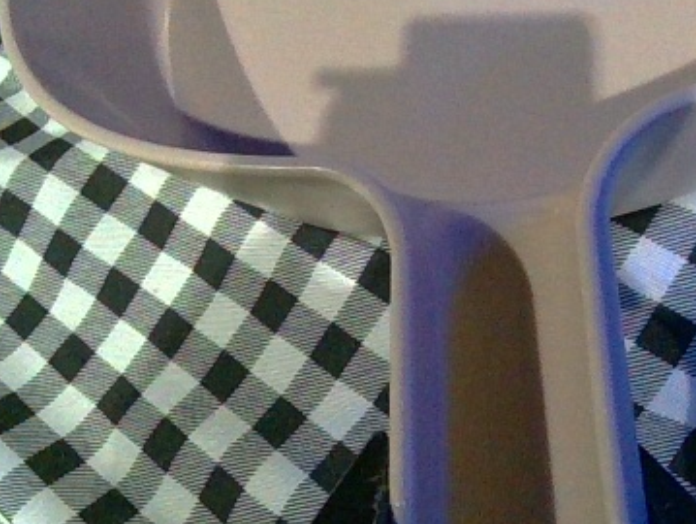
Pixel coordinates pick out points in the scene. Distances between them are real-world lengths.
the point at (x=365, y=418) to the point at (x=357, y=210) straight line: 0.062 metres.
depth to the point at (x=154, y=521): 0.177 metres.
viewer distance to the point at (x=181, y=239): 0.202 metres.
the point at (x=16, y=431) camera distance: 0.194 metres.
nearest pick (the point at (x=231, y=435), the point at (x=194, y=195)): The point at (x=231, y=435).
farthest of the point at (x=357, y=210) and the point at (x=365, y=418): The point at (x=365, y=418).
